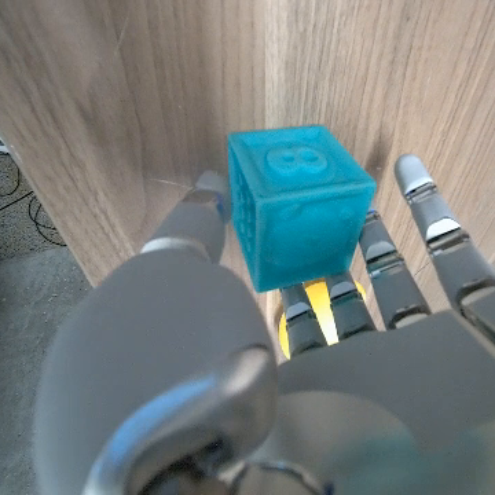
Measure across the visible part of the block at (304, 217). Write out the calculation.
Actual size: about 7.1 cm
Edge pixels: (297, 128), (310, 279)
Size in pixels = sqrt((310 - 297)^2 + (279 - 128)^2) = 152 px
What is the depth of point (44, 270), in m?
1.076
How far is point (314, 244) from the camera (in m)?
0.142
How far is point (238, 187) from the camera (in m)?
0.143
